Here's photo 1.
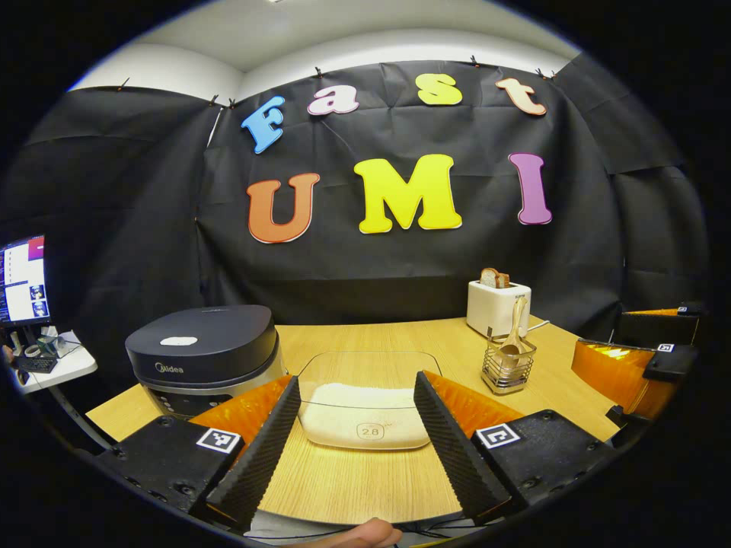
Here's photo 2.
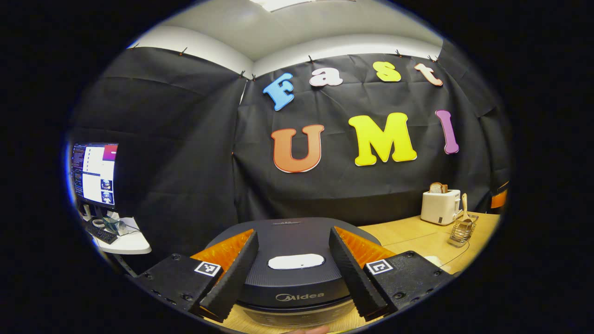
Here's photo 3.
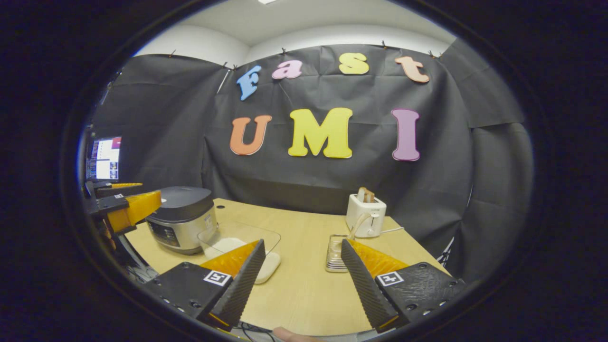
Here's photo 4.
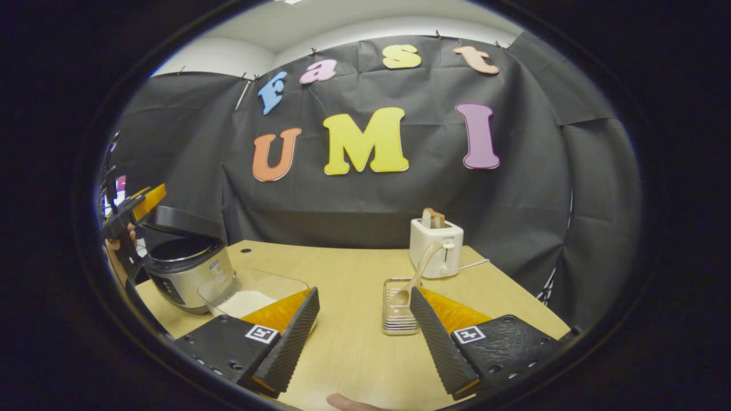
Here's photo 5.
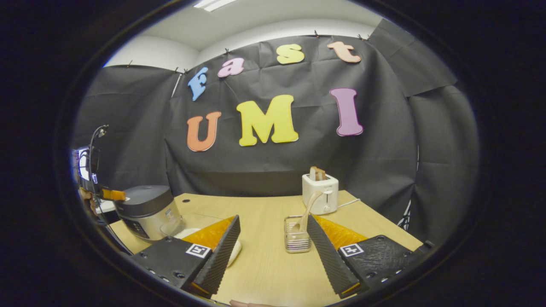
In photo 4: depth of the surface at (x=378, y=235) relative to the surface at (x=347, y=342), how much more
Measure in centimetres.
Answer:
50.2 centimetres.
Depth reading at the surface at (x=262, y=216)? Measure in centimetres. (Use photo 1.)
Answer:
About 88.5 centimetres.
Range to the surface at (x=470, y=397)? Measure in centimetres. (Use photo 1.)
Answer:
That's 9.7 centimetres.
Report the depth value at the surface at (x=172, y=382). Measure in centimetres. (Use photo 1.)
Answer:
Estimated at 16.9 centimetres.
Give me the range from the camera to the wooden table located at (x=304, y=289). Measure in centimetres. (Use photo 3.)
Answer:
28.8 centimetres or so.
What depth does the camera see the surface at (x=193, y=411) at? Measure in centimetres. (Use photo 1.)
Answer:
17.6 centimetres or so.
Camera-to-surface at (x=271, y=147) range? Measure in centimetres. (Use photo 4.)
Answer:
Roughly 83.2 centimetres from the viewpoint.
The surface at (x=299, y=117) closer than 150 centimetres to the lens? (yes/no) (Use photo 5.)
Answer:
yes
